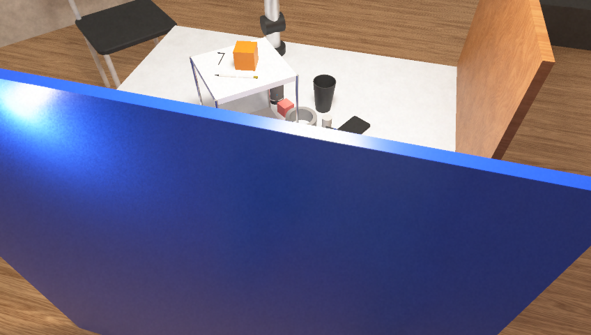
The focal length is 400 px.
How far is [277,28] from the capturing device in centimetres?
153.0

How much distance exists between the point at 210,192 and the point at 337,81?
1.012 metres

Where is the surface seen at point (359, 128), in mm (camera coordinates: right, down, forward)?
(210, -130, 1329)

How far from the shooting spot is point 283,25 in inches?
60.25

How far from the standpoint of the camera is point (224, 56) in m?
1.124

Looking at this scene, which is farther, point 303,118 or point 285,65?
point 303,118

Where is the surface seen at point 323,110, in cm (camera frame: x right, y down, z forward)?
(9.4, -19.4, 138.2)

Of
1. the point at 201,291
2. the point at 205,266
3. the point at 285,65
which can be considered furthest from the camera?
the point at 285,65

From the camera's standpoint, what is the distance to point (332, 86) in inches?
51.38

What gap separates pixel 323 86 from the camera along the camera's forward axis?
1378 mm

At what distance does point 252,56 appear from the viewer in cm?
104.7

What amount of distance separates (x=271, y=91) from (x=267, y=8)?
0.334m

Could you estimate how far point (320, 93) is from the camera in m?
1.323

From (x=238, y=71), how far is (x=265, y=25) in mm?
508

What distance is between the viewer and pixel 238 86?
40.72 inches

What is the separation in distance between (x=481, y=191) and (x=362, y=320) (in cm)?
45.0

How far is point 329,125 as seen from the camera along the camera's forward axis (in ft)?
4.229

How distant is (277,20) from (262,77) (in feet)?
1.812

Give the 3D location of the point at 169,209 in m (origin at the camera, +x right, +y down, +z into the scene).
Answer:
(-0.214, 0.071, 0.684)

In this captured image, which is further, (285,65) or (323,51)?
(323,51)

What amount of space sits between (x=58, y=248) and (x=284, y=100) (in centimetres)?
78.7

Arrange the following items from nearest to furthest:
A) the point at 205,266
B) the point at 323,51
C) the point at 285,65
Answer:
the point at 205,266 < the point at 285,65 < the point at 323,51

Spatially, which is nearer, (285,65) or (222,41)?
(285,65)
